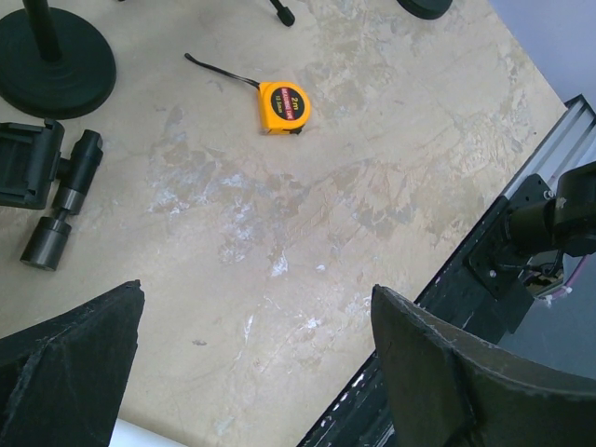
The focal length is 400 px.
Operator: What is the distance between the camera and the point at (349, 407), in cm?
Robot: 41.5 cm.
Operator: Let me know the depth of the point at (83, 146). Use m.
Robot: Approximately 0.345 m.
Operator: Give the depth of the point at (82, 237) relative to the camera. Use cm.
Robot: Close to 35.2 cm.
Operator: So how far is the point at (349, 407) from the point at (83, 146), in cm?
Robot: About 36.2 cm apart.
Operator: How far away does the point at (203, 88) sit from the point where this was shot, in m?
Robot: It's 0.427 m away.
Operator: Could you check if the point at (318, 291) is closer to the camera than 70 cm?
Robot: yes
